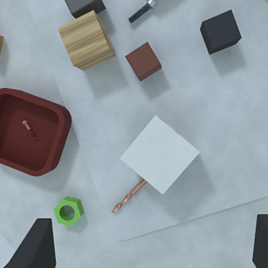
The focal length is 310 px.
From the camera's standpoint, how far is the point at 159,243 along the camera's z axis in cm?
39.6

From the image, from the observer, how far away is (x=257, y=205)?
379mm

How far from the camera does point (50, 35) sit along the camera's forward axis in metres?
0.394

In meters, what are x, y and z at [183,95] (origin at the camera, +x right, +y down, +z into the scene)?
(0.060, -0.047, 0.379)

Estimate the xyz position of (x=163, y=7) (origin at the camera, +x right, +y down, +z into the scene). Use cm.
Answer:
(3.5, -15.0, 37.5)

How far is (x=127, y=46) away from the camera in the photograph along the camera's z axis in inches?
15.09

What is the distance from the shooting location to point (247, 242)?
383 mm

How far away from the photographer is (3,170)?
416 millimetres

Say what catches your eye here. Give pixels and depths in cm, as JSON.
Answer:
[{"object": "nut", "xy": [63, 216], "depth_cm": 39.9}, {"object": "bolt", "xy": [28, 128], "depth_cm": 39.7}, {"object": "block", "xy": [159, 154], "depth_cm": 32.7}, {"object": "tray", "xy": [16, 137], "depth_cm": 40.5}]

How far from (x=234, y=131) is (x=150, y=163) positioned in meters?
0.117

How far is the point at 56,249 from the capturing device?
41.4 centimetres

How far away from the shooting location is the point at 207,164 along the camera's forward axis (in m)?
0.380
